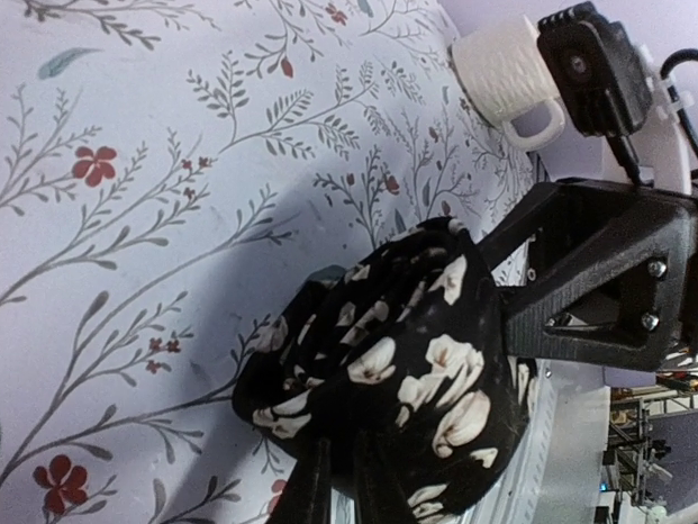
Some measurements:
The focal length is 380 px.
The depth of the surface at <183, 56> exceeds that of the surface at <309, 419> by 3.0 cm.
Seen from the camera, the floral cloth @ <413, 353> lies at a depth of 8.8 cm.
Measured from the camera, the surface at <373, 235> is 17.6 cm away.
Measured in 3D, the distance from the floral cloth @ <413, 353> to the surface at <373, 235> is 9.5 cm.
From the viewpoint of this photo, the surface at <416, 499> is 9.4 cm away.
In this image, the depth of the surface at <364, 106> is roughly 19.7 cm.
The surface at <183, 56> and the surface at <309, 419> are 13.1 cm apart.
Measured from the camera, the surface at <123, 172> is 9.8 cm away.
